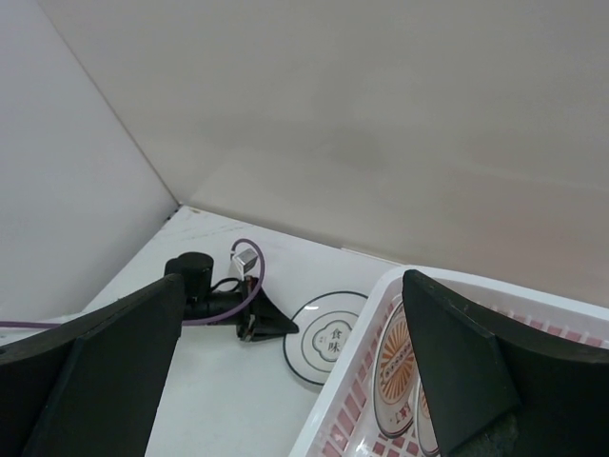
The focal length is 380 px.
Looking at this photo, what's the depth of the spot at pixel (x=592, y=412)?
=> about 5.4 centimetres
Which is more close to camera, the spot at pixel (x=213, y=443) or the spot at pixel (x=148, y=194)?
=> the spot at pixel (x=213, y=443)
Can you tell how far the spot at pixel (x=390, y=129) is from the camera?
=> about 50.3 centimetres
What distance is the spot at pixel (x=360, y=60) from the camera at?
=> about 45.1 centimetres
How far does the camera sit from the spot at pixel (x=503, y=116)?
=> about 41.4 centimetres
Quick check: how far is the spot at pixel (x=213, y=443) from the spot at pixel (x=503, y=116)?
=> about 59.6 centimetres
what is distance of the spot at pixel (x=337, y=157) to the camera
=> about 59.4 centimetres
